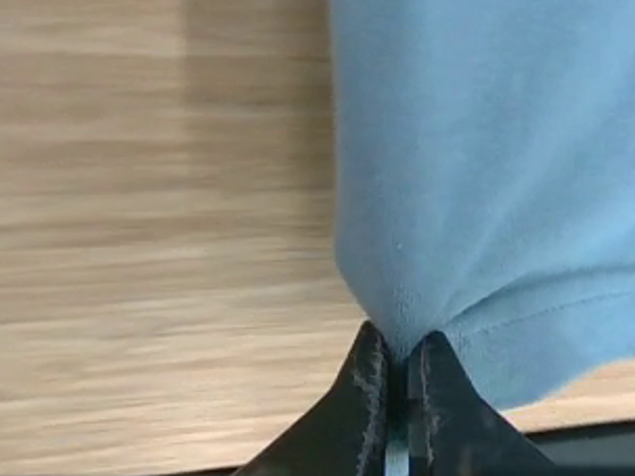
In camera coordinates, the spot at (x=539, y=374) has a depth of 19.1 cm.
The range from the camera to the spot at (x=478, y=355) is 17.9 cm.
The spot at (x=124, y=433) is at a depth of 19.5 cm.
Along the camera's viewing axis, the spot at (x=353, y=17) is 15.5 cm out.
